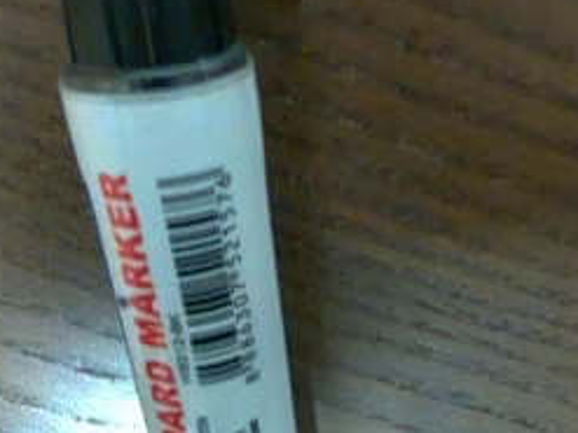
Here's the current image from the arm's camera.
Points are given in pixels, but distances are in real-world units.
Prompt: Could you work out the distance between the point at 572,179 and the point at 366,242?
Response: around 0.9 in

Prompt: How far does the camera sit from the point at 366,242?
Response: around 3.2 in

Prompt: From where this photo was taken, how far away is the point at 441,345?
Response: around 3.4 in

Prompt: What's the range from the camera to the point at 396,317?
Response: around 3.4 in

